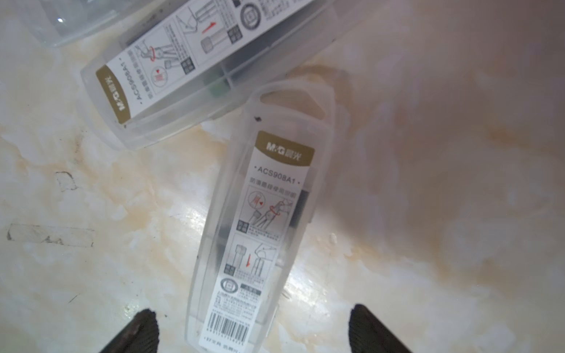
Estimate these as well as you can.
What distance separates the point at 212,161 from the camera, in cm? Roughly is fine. 12 cm
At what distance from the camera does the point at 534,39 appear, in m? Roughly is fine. 0.11 m
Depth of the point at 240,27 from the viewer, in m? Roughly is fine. 0.10 m
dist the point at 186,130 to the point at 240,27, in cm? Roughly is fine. 5 cm
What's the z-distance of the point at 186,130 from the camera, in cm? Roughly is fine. 12 cm
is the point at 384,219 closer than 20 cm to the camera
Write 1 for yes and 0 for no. 1
